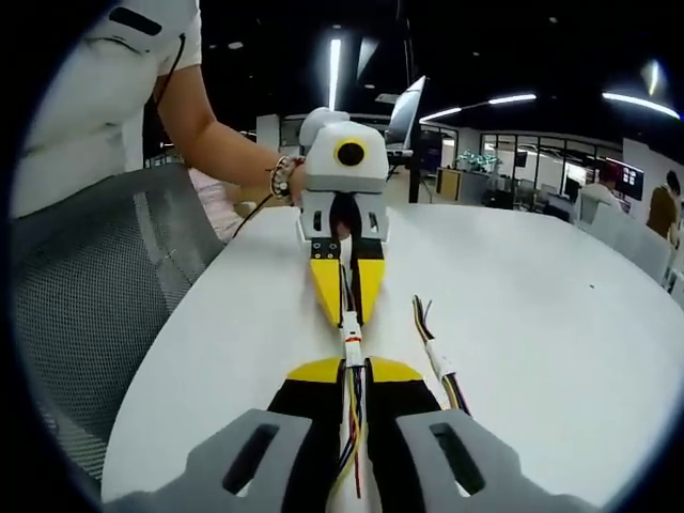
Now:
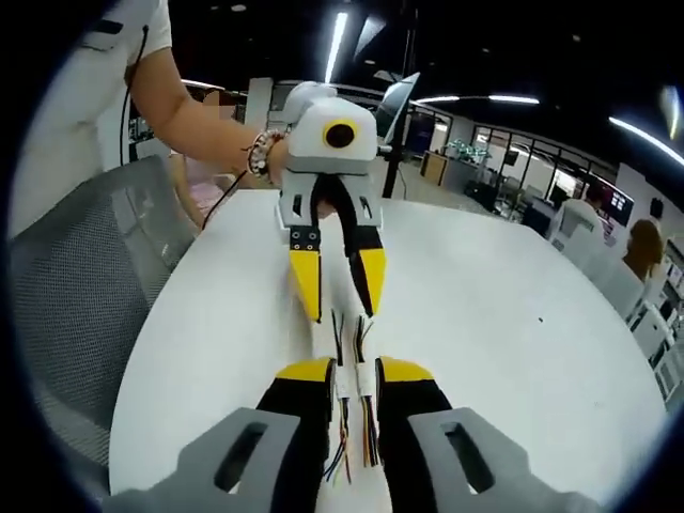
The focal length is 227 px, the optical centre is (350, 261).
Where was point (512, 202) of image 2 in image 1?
[529, 204]
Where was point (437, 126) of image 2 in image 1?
[445, 142]
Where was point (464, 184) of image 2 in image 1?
[480, 194]
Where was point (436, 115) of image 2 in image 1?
[442, 131]
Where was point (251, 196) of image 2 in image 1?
[276, 212]
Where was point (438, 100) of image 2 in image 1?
[442, 115]
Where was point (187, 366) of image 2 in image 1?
[208, 373]
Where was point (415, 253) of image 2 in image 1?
[456, 245]
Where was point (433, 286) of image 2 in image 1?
[484, 271]
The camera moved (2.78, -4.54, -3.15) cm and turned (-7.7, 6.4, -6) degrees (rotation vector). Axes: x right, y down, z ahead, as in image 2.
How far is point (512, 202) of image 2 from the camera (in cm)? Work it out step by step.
Same point in image 1: (529, 204)
Lens distortion: too large to triangulate
Estimated depth ≈ 417.2 cm
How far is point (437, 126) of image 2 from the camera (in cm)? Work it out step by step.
Same point in image 1: (445, 142)
Lens distortion: too large to triangulate
Estimated depth ≈ 530.6 cm
